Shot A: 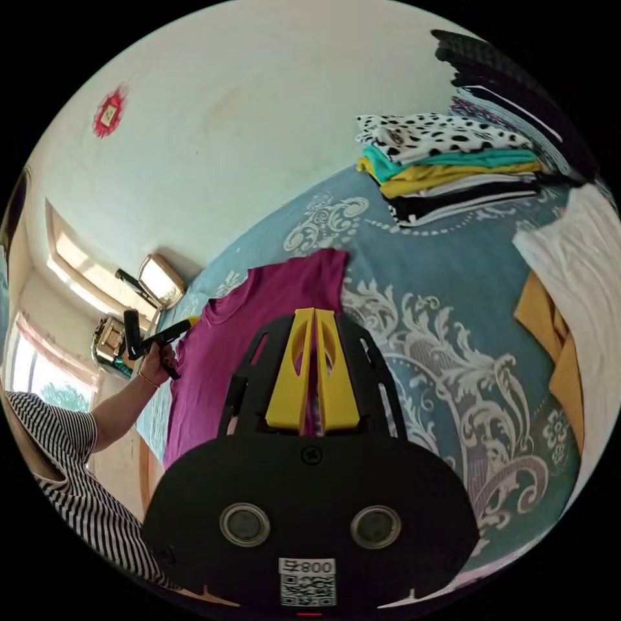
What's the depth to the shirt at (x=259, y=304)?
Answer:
Roughly 37.3 cm from the viewpoint.
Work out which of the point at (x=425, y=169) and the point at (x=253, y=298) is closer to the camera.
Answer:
It looks like the point at (x=425, y=169) is nearer.
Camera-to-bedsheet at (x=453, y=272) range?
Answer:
Looks like 17.3 cm.
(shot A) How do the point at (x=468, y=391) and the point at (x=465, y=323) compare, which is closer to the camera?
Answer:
The point at (x=468, y=391) is closest.
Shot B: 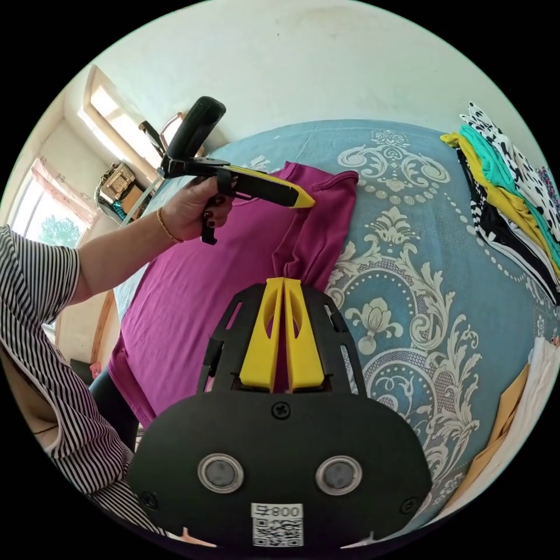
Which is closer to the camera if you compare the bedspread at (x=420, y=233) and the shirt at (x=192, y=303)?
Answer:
The bedspread sits closer.
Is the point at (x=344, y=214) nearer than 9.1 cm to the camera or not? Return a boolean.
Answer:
false
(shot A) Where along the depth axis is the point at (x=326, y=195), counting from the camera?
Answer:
It's roughly 47.4 cm from the lens.
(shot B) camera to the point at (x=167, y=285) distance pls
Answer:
It's 30.6 cm away.
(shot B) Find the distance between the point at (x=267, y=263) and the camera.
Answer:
Somewhere near 22.4 cm.
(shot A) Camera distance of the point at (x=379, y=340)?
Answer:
It's roughly 19.0 cm from the lens.
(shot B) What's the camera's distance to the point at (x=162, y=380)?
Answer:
About 20.8 cm from the camera.
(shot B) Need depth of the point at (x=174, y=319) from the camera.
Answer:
The camera is 25.3 cm from the point at (x=174, y=319).
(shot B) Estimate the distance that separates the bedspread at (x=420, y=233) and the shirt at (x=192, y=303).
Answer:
Around 35.2 cm, point to point.
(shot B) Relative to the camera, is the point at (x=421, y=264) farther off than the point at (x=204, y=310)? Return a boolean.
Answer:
false
